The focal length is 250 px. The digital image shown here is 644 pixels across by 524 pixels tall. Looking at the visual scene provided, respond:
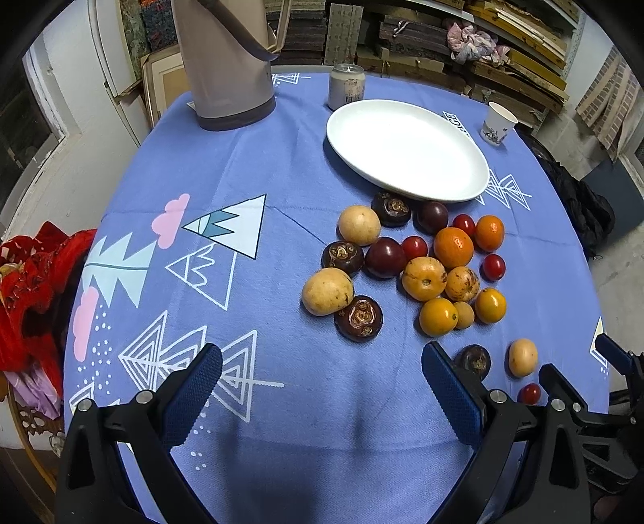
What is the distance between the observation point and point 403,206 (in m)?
0.271

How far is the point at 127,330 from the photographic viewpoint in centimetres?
21.6

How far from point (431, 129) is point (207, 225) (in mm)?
408

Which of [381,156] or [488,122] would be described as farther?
[488,122]

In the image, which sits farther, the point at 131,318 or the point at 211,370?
the point at 131,318

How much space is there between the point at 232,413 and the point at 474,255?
32.4 centimetres

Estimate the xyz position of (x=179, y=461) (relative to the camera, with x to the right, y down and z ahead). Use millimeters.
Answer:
(-143, 186, 162)

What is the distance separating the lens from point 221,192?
0.299 metres

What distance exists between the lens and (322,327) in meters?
0.232

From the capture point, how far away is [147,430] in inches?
1.89

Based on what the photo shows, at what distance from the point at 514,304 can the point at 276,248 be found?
0.994ft

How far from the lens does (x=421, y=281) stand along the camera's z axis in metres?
0.222

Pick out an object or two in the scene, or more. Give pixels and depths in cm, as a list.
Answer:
- white plate [407, 149]: 34.2 cm

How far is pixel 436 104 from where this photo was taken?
1.459 feet

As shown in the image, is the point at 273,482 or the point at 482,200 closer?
the point at 273,482

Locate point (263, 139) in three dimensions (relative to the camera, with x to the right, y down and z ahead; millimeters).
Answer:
(-97, -218, 350)

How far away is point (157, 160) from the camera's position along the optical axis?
0.331 meters

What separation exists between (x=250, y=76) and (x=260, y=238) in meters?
0.290
